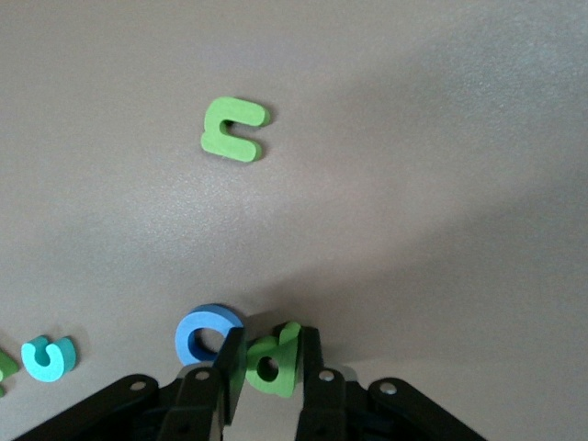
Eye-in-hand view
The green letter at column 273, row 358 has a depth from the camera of 16.2 cm.
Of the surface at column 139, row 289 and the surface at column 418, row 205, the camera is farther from the surface at column 139, row 289.
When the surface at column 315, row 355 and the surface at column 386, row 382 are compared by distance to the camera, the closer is the surface at column 386, row 382.
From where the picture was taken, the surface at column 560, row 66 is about 12.5 cm away.
